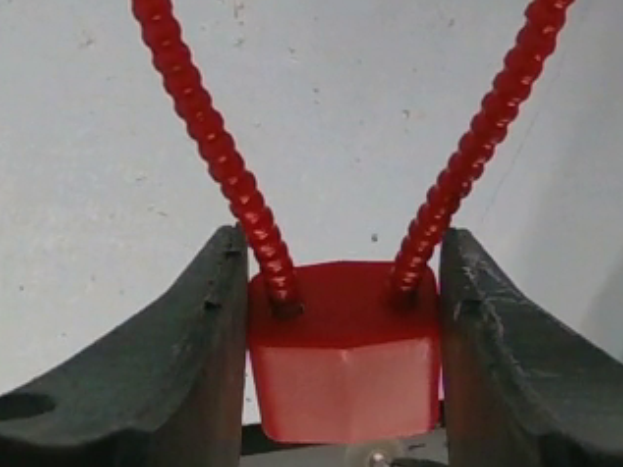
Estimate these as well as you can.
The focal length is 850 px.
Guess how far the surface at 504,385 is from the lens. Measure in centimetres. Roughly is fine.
Approximately 9 cm.
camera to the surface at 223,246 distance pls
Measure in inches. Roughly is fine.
Roughly 5 in.
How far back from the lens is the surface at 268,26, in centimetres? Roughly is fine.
Estimated at 25 cm.
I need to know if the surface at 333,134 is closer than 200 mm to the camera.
No
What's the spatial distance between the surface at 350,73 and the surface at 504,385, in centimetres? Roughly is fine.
Straight line: 20 cm.
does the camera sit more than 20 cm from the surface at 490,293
No
